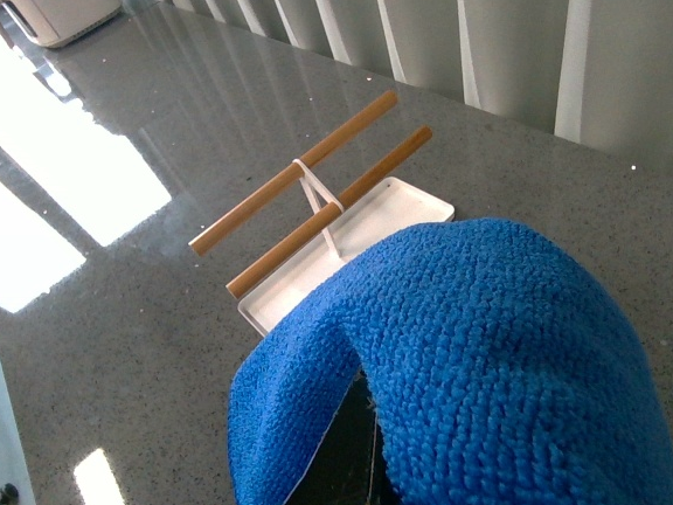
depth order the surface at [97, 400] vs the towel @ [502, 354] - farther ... the surface at [97, 400]
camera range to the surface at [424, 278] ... 3.4 in
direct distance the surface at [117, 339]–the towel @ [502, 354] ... 21.9 in
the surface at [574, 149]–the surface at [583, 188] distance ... 2.8 in
